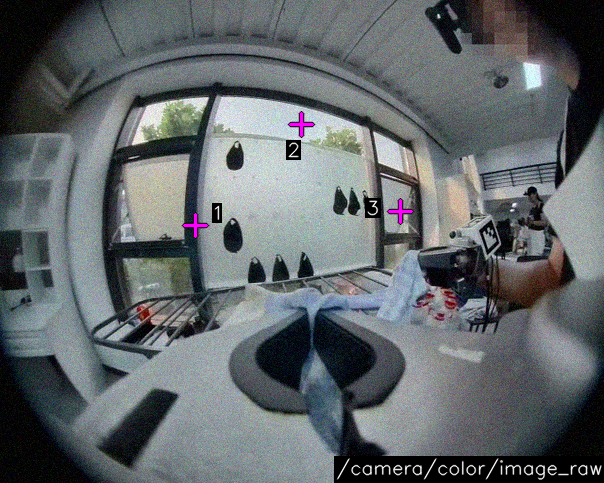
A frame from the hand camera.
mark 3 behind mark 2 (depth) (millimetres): 517
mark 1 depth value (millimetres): 840
